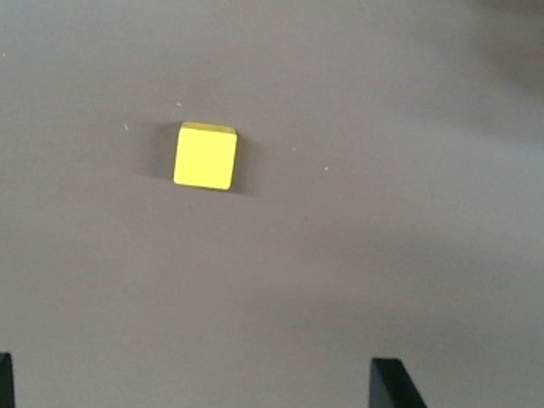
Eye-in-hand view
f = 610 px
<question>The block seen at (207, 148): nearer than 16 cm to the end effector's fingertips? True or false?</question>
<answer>False.</answer>
